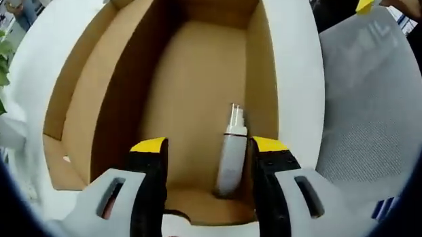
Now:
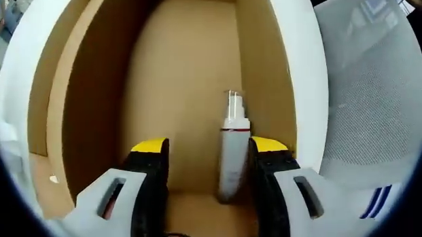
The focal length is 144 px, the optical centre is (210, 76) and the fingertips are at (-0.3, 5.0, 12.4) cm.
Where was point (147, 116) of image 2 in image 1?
[164, 120]
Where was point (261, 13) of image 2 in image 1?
[264, 42]
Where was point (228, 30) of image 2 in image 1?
[238, 54]
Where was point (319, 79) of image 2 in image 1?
[316, 100]
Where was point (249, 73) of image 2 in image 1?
[250, 90]
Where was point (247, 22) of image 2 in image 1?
[254, 49]
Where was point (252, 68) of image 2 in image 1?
[253, 87]
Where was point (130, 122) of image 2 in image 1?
[148, 124]
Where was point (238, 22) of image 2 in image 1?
[247, 47]
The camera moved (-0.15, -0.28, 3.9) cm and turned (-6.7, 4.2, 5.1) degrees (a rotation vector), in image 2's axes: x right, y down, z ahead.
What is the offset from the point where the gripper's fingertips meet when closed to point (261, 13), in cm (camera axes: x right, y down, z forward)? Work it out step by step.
In image 1: (264, 42)
Lens distortion: too large to triangulate
Estimated depth ≈ 13.1 cm
Right of the camera ≈ 5.3 cm
Down from the camera ≈ -6.5 cm
From the fingertips = (right, down, depth) - fingertips = (5.3, -6.5, 13.1) - (-0.3, 5.0, 12.4) = (5.6, -11.5, 0.7) cm
Between the fingers? no
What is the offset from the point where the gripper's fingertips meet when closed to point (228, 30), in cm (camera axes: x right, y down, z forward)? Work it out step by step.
In image 1: (238, 54)
Lens distortion: small
Corrected for the turn = (238, 54) rotated by (6.7, -4.2, -5.1) degrees = (225, 35)
Shift in y = 35 - 30 = 5 px, too small to triangulate
Estimated depth ≈ 20.1 cm
Right of the camera ≈ 2.6 cm
Down from the camera ≈ -6.6 cm
From the fingertips = (right, down, depth) - fingertips = (2.6, -6.6, 20.1) - (-0.3, 5.0, 12.4) = (2.9, -11.6, 7.7) cm
Between the fingers? no
